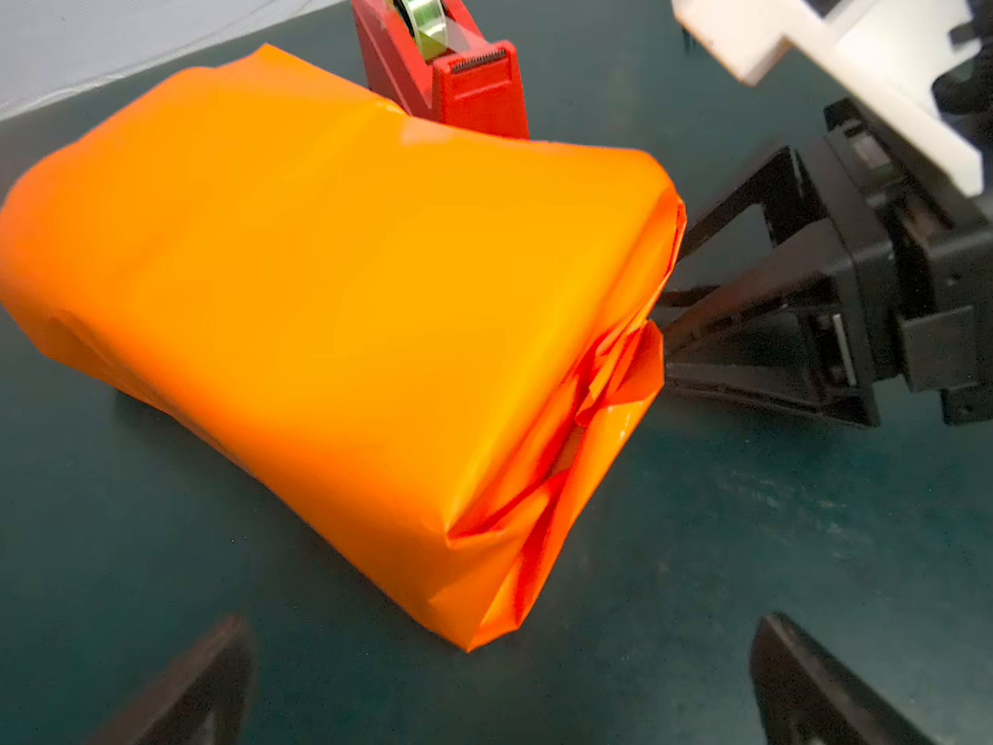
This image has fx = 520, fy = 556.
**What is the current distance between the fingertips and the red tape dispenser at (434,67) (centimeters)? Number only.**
26.3

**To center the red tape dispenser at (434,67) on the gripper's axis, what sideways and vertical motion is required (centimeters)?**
3.1 to the left, then 9.4 up

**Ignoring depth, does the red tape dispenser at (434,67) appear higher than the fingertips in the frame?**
yes

